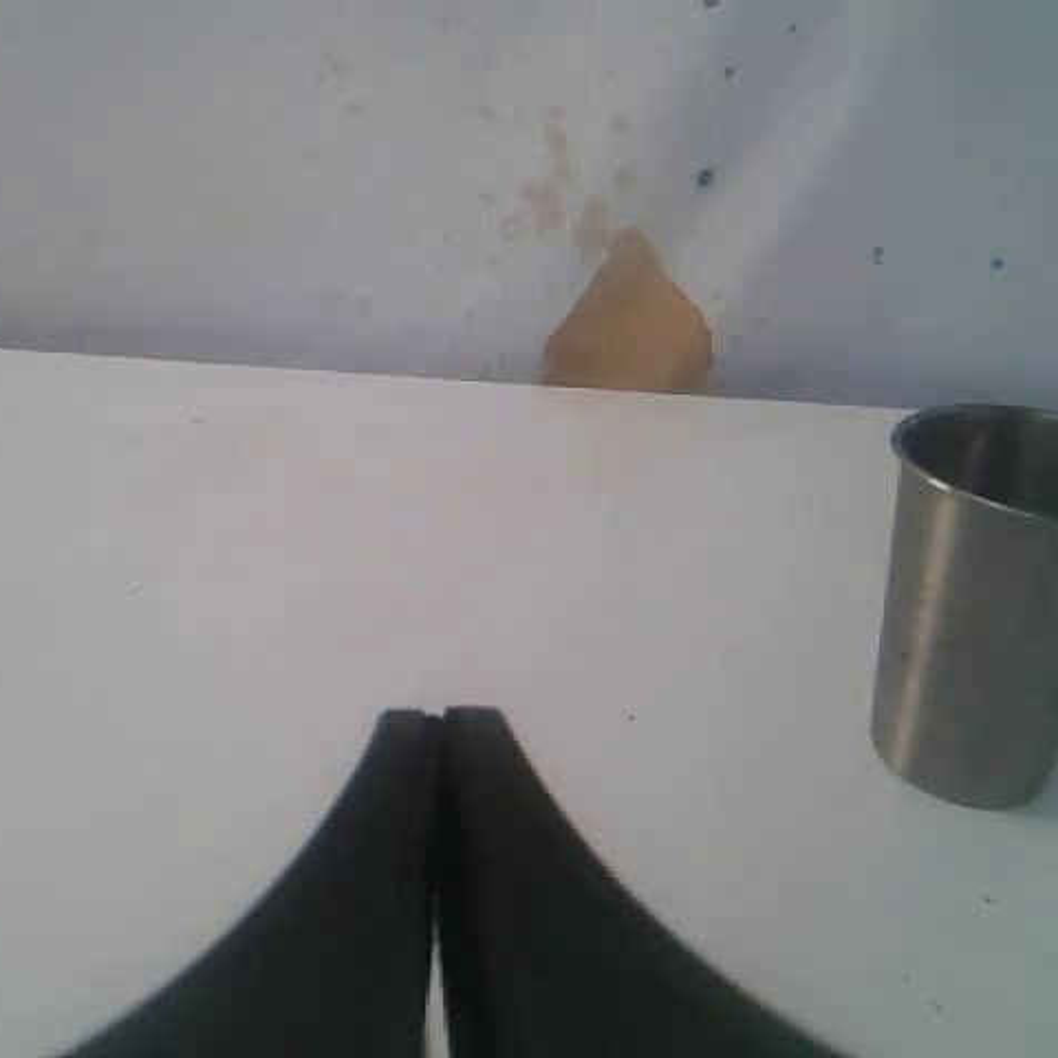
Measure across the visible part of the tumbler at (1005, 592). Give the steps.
True size: about 13.4 cm
Endpoints: (990, 809), (1018, 409)
Size in pixels = sqrt((1018 - 990)^2 + (809 - 409)^2) = 401 px
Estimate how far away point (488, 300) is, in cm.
71.2
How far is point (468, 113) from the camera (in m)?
0.657
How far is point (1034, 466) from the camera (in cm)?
37.3
